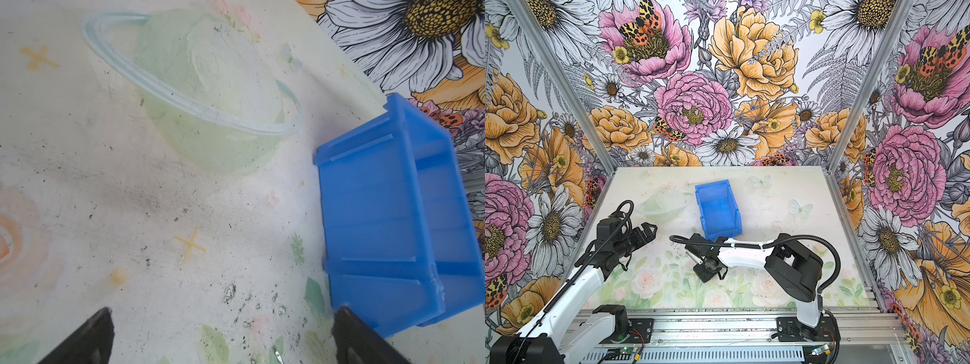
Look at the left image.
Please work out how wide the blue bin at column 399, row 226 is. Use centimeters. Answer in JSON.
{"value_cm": 18.5}

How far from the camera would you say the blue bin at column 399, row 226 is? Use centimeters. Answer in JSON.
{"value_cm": 22.7}

